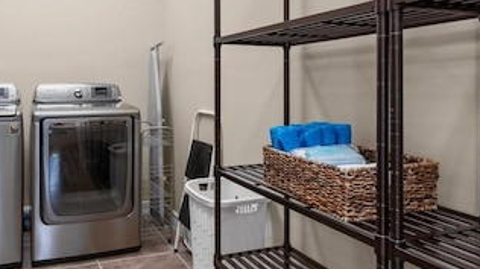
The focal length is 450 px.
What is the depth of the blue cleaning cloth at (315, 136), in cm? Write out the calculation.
Edge pixels: (269, 140), (351, 130)
Physical size ≈ 25.6 cm
Size in pixels = √((351 − 269)² + (140 − 130)²) = 83 px
Distance from the camera = focal length × physical size / size in pixels = 450 × 25.6 / 83 = 138.8 cm
